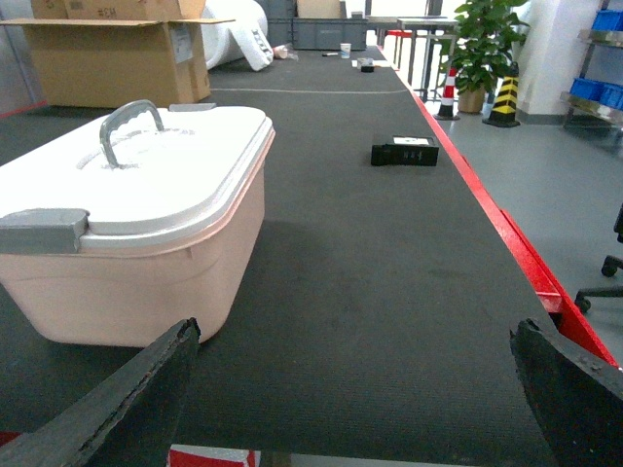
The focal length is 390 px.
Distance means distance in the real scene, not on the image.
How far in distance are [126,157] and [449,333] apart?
1.215ft

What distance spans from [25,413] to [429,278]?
17.05 inches

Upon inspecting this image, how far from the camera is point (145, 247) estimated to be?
27.1 cm

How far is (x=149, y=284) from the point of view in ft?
1.010

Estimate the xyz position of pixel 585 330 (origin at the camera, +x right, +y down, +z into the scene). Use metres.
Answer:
(0.283, 0.093, 0.410)

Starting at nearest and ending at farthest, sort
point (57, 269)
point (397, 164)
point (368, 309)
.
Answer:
point (57, 269), point (368, 309), point (397, 164)

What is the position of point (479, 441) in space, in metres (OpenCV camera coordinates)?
(0.134, 0.166, 0.323)

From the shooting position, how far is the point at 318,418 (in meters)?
0.337

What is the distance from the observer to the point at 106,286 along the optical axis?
12.27 inches

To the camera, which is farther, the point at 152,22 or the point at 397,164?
the point at 152,22

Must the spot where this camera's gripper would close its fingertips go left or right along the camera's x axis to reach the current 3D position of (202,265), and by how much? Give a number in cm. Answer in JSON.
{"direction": "left", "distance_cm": 10.3}

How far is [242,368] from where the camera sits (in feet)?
1.206

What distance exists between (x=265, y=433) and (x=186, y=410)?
0.072 meters

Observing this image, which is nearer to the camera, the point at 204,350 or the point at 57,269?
the point at 57,269

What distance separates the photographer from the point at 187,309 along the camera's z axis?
336 mm

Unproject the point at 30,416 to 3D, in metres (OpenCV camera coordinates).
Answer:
(-0.251, 0.153, 0.340)

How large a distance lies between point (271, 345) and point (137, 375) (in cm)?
32.0

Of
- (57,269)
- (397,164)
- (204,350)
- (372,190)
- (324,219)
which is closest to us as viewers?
(57,269)

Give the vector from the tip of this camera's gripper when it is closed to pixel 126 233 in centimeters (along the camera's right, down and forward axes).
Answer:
(-14.3, -3.0, 17.1)

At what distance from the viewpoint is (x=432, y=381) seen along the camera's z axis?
0.355m

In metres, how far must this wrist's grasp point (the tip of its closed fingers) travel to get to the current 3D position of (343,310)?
0.337

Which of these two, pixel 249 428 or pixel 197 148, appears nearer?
pixel 249 428

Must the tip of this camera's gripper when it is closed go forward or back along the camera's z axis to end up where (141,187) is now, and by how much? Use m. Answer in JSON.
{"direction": "forward", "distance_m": 0.212}

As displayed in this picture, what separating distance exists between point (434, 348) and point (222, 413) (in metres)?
0.209

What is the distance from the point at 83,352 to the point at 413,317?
0.338 meters

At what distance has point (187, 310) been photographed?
0.336 metres

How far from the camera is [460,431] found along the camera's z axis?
32.7 cm
